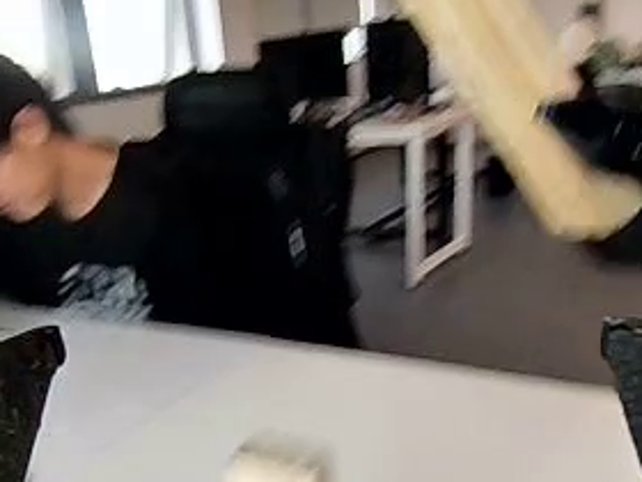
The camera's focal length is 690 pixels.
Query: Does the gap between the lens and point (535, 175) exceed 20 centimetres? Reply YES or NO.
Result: YES
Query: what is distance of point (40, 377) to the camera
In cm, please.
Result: Approximately 9.1 centimetres
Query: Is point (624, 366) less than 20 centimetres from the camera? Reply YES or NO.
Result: YES
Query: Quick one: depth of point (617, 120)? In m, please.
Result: Approximately 0.330 metres
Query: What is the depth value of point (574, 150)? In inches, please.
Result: Approximately 13.4 inches
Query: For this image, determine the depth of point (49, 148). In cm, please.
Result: Approximately 95.3 centimetres
